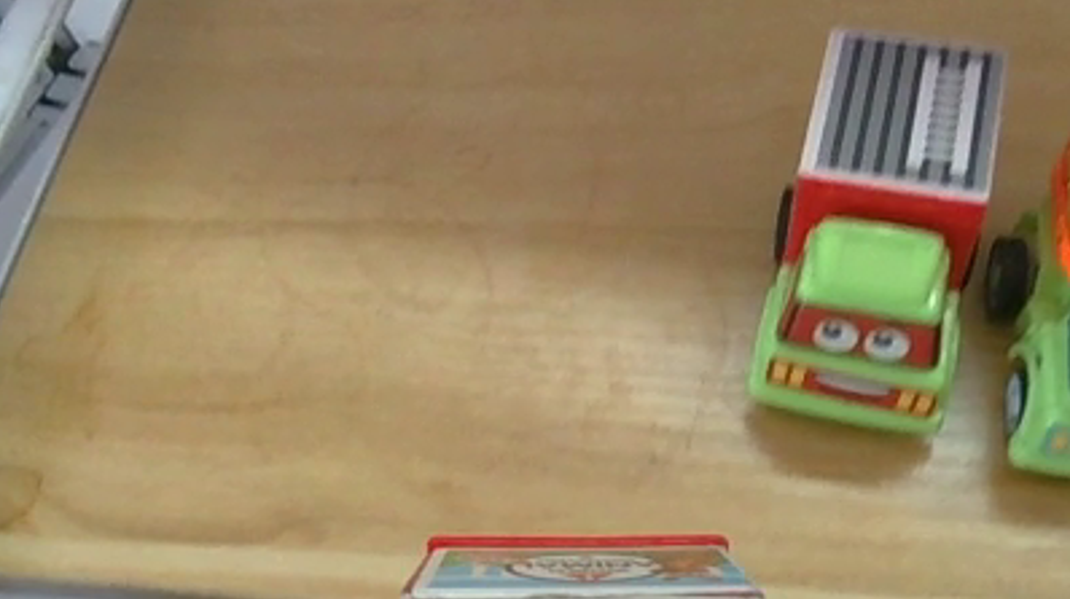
(1) In this image, is the striped truck at (880, 216) narrower than 4.2 cm? (Y/N)
Solution: Y
(2) What is the real-world size of the striped truck at (880, 216) at its longest? A rough figure will do.
Solution: Roughly 6 cm at its longest.
(3) please estimate depth for the striped truck at (880, 216)
A rough figure will do.
Solution: I'd say 15 cm.
